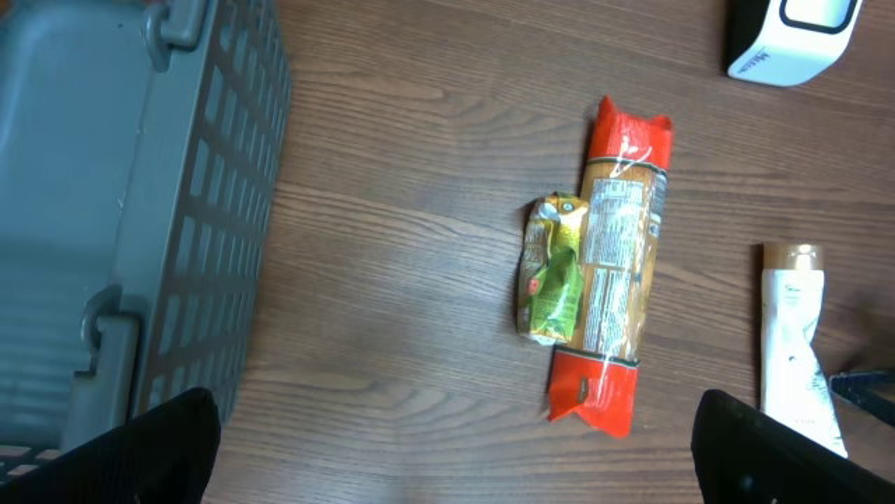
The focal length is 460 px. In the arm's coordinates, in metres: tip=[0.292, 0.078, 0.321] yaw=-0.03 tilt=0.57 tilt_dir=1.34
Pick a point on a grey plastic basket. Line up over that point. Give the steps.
Grey plastic basket: at (119, 347)
Going straight down, the gripper lands at: (403, 325)
Error right in the image ≈ -0.103 m
Error up in the image ≈ 0.007 m (as if seen from straight overhead; perspective puts the point's pixel below the landing spot)
Image right, in the arm's axes = (cos(yaw), sin(yaw)) = (cos(-0.03), sin(-0.03)) = (1.000, -0.030)
Image up, in the arm's axes = (-sin(yaw), cos(yaw)) = (0.030, 1.000)
Move = error right · image right + error up · image up = -0.103 · (1.000, -0.030) + 0.007 · (0.030, 1.000) = (-0.103, 0.010) m
New position = tip + move = (0.292, 0.078) + (-0.103, 0.010) = (0.189, 0.088) m
Distance to move = √((-0.103)² + 0.010²) = 0.103 m
Lined up to begin with (within 0.02 m)? 0.103 ≥ 0.02, so no
